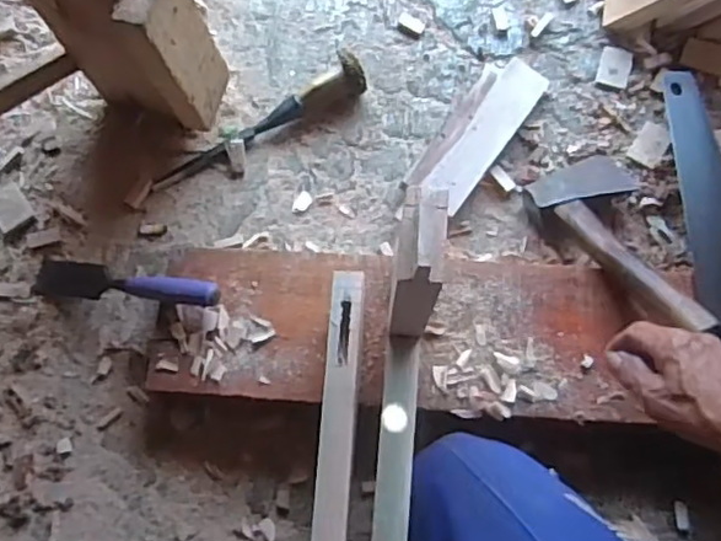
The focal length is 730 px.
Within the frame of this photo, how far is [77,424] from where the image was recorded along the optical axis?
0.771 m

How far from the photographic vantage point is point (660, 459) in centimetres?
76.5

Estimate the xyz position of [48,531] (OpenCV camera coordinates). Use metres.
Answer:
(-0.313, 0.261, 0.744)

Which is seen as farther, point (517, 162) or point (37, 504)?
point (517, 162)

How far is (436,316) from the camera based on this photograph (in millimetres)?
737

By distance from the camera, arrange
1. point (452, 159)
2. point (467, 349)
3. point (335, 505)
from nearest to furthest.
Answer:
1. point (335, 505)
2. point (467, 349)
3. point (452, 159)

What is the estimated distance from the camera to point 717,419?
508 mm

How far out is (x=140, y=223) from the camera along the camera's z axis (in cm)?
83.3

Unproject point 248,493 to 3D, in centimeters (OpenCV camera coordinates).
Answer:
(-11.5, 22.8, 76.2)

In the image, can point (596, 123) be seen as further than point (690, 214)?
Yes

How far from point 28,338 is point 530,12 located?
2.312 ft

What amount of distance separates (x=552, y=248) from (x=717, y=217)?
171 mm

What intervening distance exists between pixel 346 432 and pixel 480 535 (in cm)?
13.7

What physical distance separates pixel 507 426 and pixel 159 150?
0.496 m

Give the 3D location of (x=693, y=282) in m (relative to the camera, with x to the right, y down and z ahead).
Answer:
(0.335, 0.011, 0.744)

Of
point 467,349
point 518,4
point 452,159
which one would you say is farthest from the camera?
point 518,4

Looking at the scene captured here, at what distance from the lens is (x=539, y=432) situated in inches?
30.35

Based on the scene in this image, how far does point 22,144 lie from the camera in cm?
84.2

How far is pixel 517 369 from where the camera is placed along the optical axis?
0.721 m

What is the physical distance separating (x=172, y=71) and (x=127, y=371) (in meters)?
0.321

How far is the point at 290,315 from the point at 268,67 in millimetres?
336

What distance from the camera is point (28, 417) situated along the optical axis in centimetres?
77.3

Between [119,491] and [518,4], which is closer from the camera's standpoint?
[119,491]
